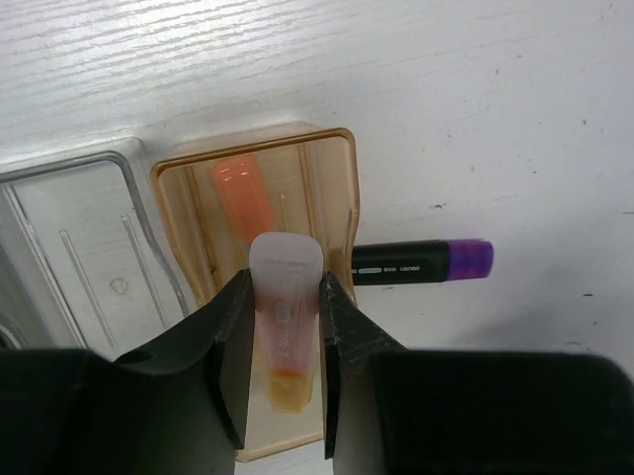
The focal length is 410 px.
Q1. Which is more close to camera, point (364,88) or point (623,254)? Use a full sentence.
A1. Of point (364,88) and point (623,254), the one in front from the camera's view is point (364,88).

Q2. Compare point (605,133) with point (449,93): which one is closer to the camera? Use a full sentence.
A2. Between point (605,133) and point (449,93), the lens is nearest to point (449,93).

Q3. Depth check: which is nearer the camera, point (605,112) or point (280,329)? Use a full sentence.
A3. Between point (605,112) and point (280,329), the one more in the foreground is point (280,329).

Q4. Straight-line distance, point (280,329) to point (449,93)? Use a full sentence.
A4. The vector from point (280,329) to point (449,93) has a length of 16.9 cm.

